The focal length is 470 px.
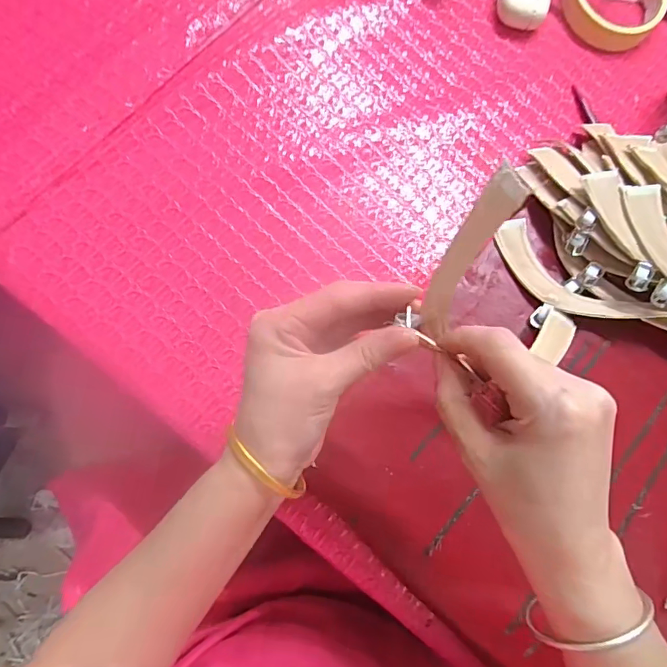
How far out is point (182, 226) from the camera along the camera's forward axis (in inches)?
14.52

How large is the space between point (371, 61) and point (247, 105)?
4.62 inches

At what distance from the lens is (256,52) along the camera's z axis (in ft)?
1.338

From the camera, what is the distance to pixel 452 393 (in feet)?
0.700

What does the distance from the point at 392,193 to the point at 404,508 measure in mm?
250

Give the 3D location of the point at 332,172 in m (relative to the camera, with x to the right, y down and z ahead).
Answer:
(-0.001, -0.128, 0.393)

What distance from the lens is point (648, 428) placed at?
1.131ft

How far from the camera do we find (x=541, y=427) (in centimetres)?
17.7

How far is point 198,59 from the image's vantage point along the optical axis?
402 millimetres

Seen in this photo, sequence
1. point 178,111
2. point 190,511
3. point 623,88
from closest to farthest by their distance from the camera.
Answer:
point 190,511, point 178,111, point 623,88

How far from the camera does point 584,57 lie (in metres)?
0.448

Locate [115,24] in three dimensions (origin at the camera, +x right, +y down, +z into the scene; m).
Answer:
(-0.173, -0.243, 0.402)

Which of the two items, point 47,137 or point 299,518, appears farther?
point 47,137

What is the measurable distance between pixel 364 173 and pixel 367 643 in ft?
1.249

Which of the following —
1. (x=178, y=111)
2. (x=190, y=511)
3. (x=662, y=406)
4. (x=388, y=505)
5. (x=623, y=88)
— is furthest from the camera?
(x=623, y=88)

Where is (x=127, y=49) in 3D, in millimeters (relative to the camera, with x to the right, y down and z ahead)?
(-163, -221, 397)

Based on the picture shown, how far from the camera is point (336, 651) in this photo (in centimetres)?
34.2

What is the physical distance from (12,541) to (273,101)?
1063 mm

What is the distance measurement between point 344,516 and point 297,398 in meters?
0.141

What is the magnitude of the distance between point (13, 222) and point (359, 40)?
317 millimetres

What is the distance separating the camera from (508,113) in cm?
42.4

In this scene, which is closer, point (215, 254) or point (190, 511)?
point (190, 511)
